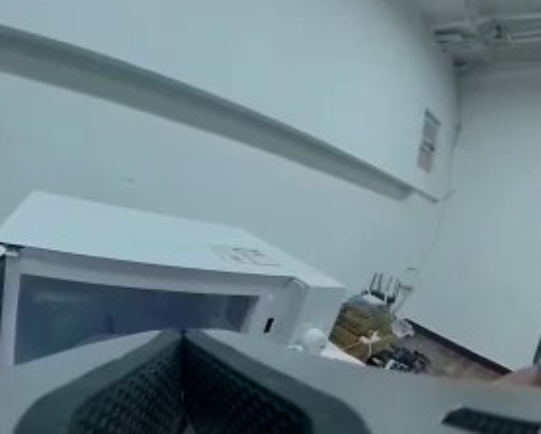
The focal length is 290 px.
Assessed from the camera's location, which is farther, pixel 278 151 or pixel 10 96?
pixel 278 151

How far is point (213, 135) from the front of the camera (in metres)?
1.497

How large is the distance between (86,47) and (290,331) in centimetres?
117.1

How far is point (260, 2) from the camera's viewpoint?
132.6 cm

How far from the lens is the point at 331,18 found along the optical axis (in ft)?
5.488

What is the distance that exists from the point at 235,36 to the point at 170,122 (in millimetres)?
534

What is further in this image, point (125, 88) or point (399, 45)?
point (399, 45)

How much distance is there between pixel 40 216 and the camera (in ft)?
0.941

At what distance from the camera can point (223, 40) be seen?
124.5 centimetres

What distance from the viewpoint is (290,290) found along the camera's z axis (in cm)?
39.4

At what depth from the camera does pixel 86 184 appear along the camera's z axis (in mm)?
1117

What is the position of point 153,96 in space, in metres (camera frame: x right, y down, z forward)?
(-0.527, -0.568, 1.226)

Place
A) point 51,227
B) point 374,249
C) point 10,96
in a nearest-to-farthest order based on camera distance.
point 51,227 → point 10,96 → point 374,249

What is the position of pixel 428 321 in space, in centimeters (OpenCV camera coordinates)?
(178.4, 114.7, 324.5)

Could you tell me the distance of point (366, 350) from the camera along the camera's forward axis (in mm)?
2322

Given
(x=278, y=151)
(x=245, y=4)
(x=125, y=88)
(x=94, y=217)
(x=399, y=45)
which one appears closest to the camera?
(x=94, y=217)

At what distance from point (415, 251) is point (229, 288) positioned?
352.4 centimetres

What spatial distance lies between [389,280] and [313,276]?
9.858 feet

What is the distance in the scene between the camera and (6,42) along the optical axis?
2.406ft

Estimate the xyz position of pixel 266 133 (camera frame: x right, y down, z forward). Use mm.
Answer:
(-11, -490, 1730)

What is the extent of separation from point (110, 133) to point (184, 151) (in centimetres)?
38.9

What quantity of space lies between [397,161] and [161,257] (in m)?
2.531

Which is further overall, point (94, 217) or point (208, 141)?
point (208, 141)
